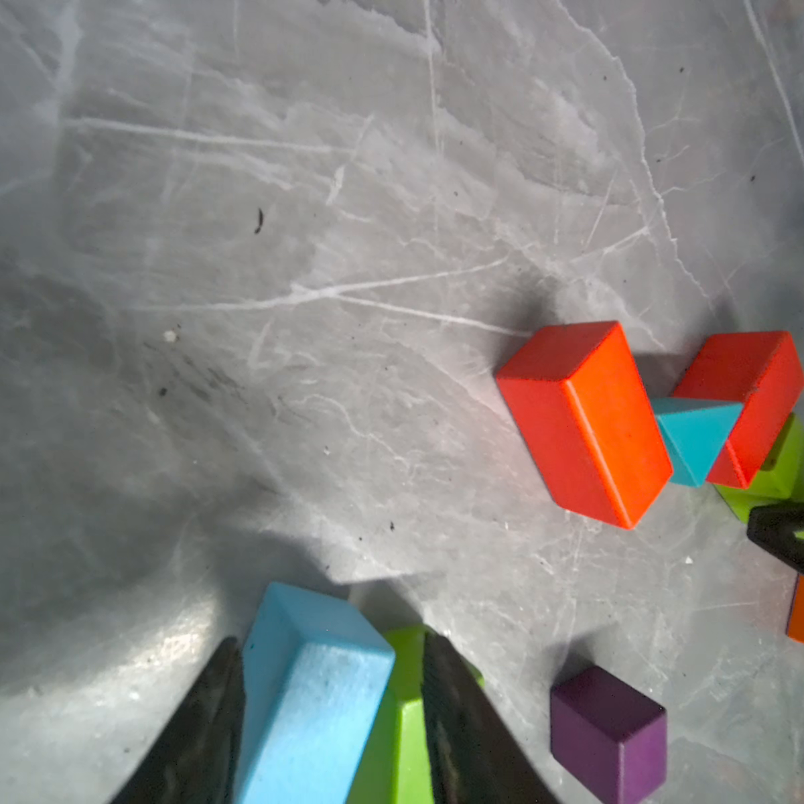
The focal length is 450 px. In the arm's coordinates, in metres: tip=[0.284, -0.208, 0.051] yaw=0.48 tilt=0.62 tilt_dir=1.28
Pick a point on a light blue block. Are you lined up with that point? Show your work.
Light blue block: at (316, 657)
Going straight down, the gripper lands at: (332, 638)
Offset right in the picture ≈ -0.005 m
Offset up in the picture ≈ -0.002 m
Picture right, in the arm's axes = (cos(yaw), sin(yaw)) = (cos(0.48), sin(0.48)) = (0.887, 0.462)
Picture up, in the arm's axes = (-sin(yaw), cos(yaw)) = (-0.462, 0.887)
Move = offset right × picture right + offset up × picture up = -0.005 × (0.887, 0.462) + (-0.002) × (-0.462, 0.887) = (-0.004, -0.004) m
Target = tip + move = (0.284, -0.208) + (-0.004, -0.004) = (0.280, -0.212) m
Length of the move = √((-0.004)² + (-0.004)²) = 0.006 m
Lined up (within 0.02 m)? 0.006 < 0.02, so yes
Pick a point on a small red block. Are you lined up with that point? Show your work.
Small red block: at (745, 366)
Going straight down, the gripper lands at: (332, 638)
Offset right in the picture ≈ 0.190 m
Offset up in the picture ≈ 0.060 m
Picture right, in the arm's axes = (cos(yaw), sin(yaw)) = (cos(0.48), sin(0.48)) = (0.887, 0.462)
Picture up, in the arm's axes = (-sin(yaw), cos(yaw)) = (-0.462, 0.887)
Move = offset right × picture right + offset up × picture up = 0.190 × (0.887, 0.462) + 0.060 × (-0.462, 0.887) = (0.141, 0.141) m
Target = tip + move = (0.284, -0.208) + (0.141, 0.141) = (0.425, -0.067) m
Length of the move = √(0.141² + 0.141²) = 0.199 m
Lined up (within 0.02 m)? 0.199 ≥ 0.02, so no
